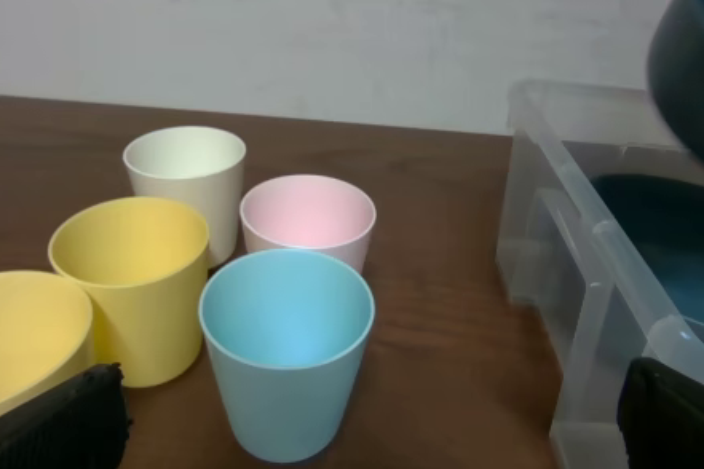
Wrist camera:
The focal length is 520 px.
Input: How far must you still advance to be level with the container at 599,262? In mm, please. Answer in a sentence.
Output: The forward distance from the fingertips along the approach axis to the container at 599,262 is 125 millimeters.
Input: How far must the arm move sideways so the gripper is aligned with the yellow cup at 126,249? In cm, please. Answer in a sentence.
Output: With respect to the gripper tips, the lateral displacement of the yellow cup at 126,249 is 14.3 centimeters left.
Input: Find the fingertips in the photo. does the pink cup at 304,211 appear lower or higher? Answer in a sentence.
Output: In the photo, the pink cup at 304,211 appears higher than the fingertips.
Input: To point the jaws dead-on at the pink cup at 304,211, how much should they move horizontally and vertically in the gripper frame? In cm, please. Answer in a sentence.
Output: In the gripper's frame, pointing the fingers straight at the pink cup at 304,211 calls for a shift of 4.2 centimeters left and 9.4 centimeters down.
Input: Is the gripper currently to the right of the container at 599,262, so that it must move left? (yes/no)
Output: no
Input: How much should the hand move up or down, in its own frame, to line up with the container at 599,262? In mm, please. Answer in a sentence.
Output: The up/down move of the end effector in its own frame that lines it up with the container at 599,262 is 52 millimeters down.
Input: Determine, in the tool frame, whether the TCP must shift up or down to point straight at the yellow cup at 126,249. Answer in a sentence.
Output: To aim directly at the yellow cup at 126,249, the end effector must shift, in its own frame, down.
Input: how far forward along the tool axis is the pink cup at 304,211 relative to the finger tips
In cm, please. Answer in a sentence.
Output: The remaining forward travel before the fingers are even with the pink cup at 304,211 is 25.9 centimeters.
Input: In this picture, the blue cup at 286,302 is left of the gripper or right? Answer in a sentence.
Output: Relative to the gripper, the blue cup at 286,302 is on the left.
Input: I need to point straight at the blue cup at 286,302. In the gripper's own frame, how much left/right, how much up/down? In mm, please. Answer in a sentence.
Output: The alignment correction needed for the blue cup at 286,302 in the tool frame is 41 millimeters left and 97 millimeters down.
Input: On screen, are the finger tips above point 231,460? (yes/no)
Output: Yes.
